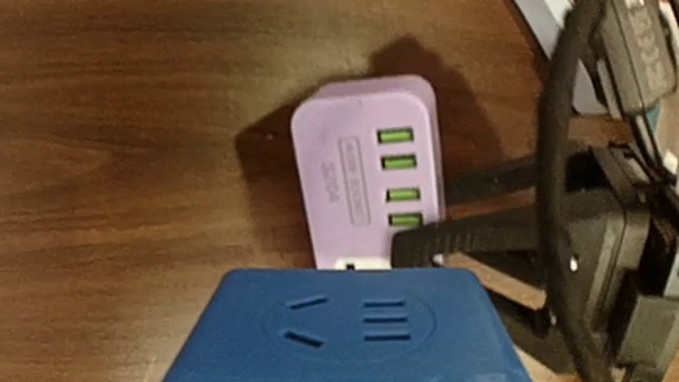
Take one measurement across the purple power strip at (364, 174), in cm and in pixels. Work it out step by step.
Actual span ≈ 5.0 cm
Edge pixels: (301, 181), (439, 167)
Apparent span = sqrt((439 - 301)^2 + (181 - 167)^2) = 139 px
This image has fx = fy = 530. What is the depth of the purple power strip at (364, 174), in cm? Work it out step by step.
Depth = focal length * actual span / apparent span = 530 * 5.0 / 139 = 19.1 cm
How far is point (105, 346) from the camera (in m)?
0.22
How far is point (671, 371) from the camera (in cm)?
31.4
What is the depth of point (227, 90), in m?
0.24
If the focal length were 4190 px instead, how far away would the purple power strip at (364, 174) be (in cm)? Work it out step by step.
Depth = focal length * actual span / apparent span = 4190 * 5.0 / 139 = 150.7 cm
